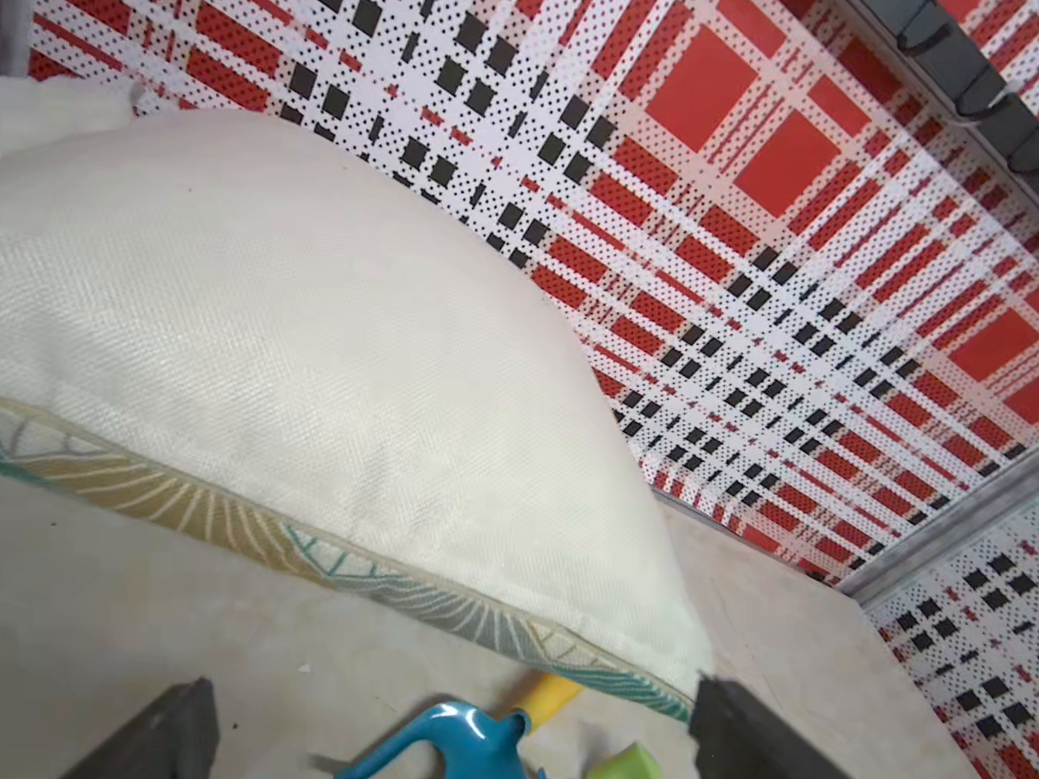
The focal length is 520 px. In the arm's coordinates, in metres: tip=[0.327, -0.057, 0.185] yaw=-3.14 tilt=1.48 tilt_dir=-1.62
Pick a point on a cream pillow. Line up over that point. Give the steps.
Cream pillow: at (164, 315)
Spot straight below the gripper: below the image
Gap right in the image ≈ -0.099 m
Gap up in the image ≈ 0.119 m
Image right, in the arm's axes = (cos(yaw), sin(yaw)) = (cos(-3.14), sin(-3.14)) = (-1.000, -0.002)
Image up, in the arm's axes = (-sin(yaw), cos(yaw)) = (0.002, -1.000)
Move = gap right × image right + gap up × image up = -0.099 × (-1.000, -0.002) + 0.119 × (0.002, -1.000) = (0.099, -0.119) m
New position = tip + move = (0.327, -0.057) + (0.099, -0.119) = (0.426, -0.176) m
Distance to move = √(0.099² + (-0.119)²) = 0.155 m
Lined up before moving (within 0.02 m)? 0.155 ≥ 0.02, so no
